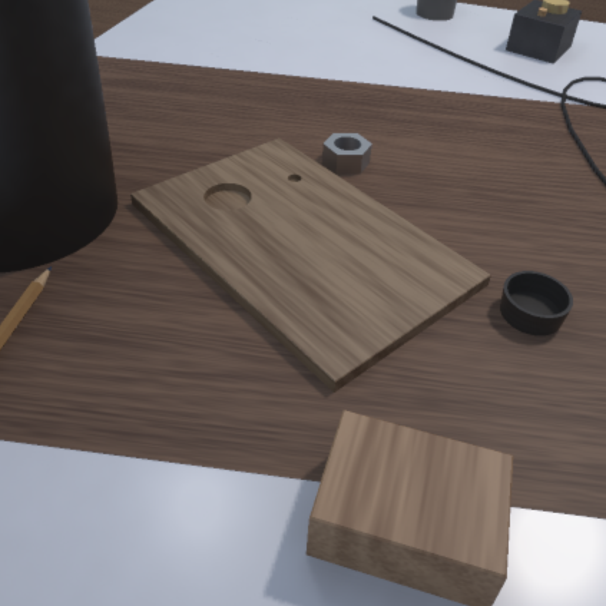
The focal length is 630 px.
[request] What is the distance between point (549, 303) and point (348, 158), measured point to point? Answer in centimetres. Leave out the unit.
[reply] 17.7
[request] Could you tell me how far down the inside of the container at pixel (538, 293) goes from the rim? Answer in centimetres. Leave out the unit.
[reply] 1.3
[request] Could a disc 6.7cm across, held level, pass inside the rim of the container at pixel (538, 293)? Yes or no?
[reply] no
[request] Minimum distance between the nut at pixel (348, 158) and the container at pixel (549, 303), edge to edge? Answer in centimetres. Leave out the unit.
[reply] 15.0
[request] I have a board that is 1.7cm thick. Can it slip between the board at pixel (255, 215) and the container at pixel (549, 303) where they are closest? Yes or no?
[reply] no
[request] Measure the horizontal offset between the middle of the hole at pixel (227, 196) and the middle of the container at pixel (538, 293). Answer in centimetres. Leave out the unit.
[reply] 20.8
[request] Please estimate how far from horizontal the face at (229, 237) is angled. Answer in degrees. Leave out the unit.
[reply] 0
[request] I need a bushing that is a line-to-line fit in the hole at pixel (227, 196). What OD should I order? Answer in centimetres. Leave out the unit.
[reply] 3.2
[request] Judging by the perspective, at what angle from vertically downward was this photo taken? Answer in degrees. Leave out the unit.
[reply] 46
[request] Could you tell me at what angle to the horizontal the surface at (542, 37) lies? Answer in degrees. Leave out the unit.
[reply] 90
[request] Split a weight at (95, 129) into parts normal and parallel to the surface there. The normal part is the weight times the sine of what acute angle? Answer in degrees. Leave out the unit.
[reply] 1
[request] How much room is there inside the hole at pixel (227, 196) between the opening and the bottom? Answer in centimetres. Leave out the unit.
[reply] 0.6
